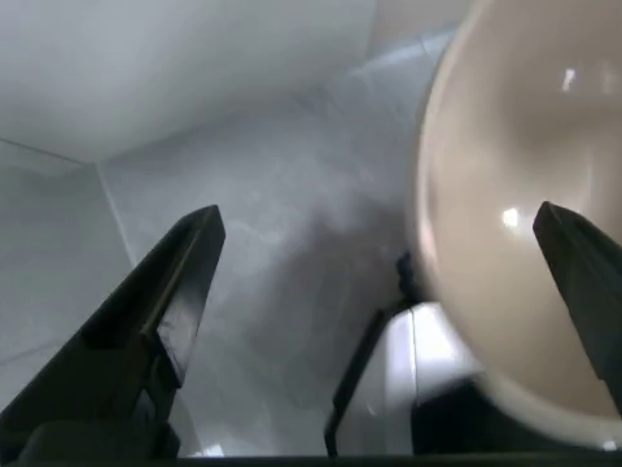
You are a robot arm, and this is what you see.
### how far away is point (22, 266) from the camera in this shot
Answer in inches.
Approx. 18.1in

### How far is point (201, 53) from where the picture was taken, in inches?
Approx. 16.1in

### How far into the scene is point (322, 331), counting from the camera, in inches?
Approx. 26.8in

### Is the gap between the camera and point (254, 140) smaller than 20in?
No

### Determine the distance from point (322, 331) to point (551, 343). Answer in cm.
Approx. 54.2cm

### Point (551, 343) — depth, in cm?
Approx. 15.6cm

